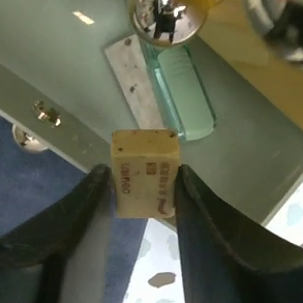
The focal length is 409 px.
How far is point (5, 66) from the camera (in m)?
0.23
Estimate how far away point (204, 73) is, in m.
0.22
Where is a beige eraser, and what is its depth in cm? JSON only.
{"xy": [146, 171], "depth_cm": 13.3}
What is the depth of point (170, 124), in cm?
21.7
